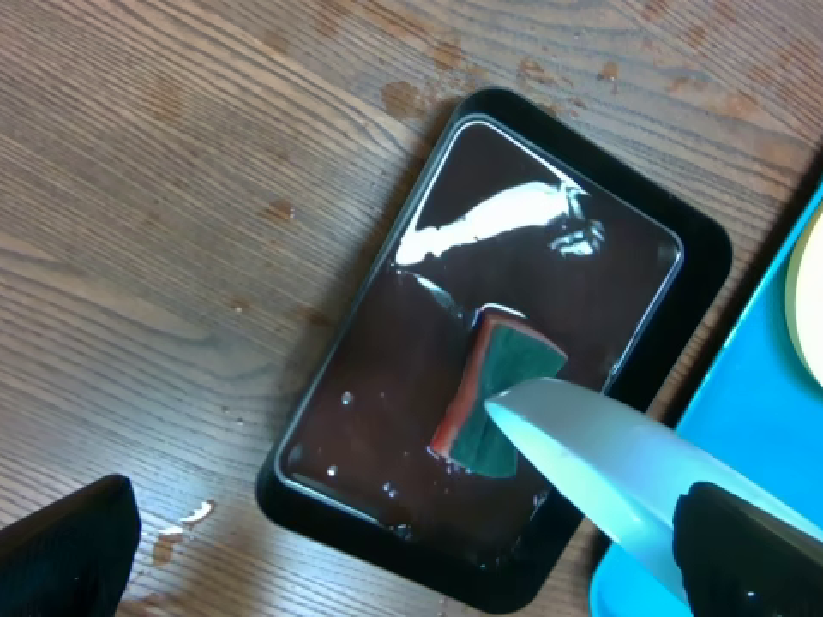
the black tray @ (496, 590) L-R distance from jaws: 57 mm to the right
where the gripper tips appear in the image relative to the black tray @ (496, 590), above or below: above
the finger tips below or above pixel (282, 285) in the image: below
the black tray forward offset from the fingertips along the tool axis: 173 mm
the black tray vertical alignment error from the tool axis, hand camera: 250 mm down
